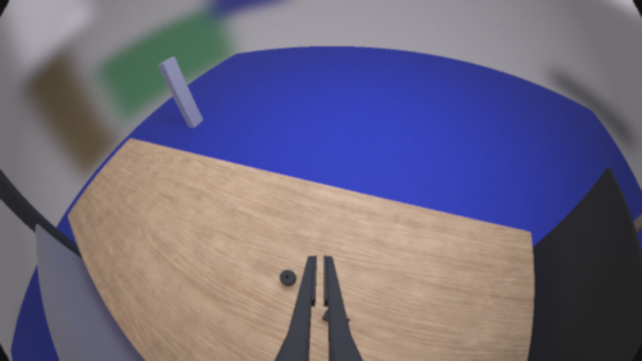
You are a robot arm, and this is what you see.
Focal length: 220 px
the gear distance (gripper tips) - 0.321 m
the spot at (474, 249) vert. offset from the tool axis, wrist cam - 0.186 m down
the spot at (364, 328) sideways distance from gripper - 0.080 m to the right
required end effector move to reach the spot at (431, 280) - 0.221 m to the right / 0.224 m down / 0.185 m forward
